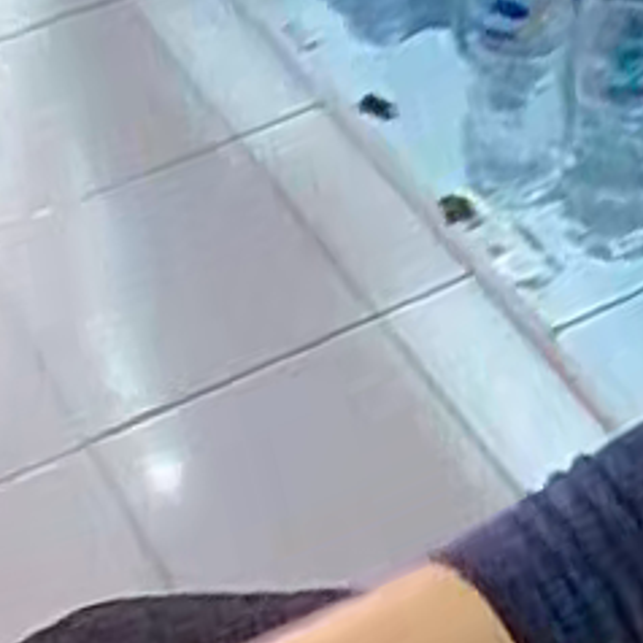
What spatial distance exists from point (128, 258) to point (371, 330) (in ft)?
0.97

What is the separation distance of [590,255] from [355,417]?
1.129 ft

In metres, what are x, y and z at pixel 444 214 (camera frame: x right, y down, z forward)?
(0.114, -0.099, 1.419)

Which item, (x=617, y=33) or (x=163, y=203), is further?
(x=163, y=203)

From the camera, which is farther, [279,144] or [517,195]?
[279,144]

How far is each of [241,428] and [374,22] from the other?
41.3cm

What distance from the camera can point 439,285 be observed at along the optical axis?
1512 millimetres

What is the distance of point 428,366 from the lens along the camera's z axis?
4.982 feet

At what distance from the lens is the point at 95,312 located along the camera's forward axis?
164.4cm

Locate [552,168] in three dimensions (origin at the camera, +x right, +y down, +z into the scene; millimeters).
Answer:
(206, -136, 1371)

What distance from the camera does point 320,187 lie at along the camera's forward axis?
1721mm

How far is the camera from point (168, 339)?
169.1 cm

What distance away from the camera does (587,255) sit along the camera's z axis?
1.32 meters

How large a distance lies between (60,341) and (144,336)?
9.6cm

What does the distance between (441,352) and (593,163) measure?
28.1 cm

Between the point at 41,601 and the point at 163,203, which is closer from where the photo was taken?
the point at 41,601

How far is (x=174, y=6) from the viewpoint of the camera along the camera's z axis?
1687mm

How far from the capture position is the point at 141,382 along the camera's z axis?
1724 millimetres

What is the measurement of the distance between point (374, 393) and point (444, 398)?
7.2cm

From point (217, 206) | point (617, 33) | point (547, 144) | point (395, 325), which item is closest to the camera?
point (617, 33)

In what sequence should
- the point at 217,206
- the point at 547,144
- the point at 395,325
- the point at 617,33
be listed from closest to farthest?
the point at 617,33 → the point at 547,144 → the point at 395,325 → the point at 217,206

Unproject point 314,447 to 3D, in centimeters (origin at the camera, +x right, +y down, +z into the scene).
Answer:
(-0.7, 12.7, 154.8)

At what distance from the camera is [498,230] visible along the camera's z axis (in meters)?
1.37
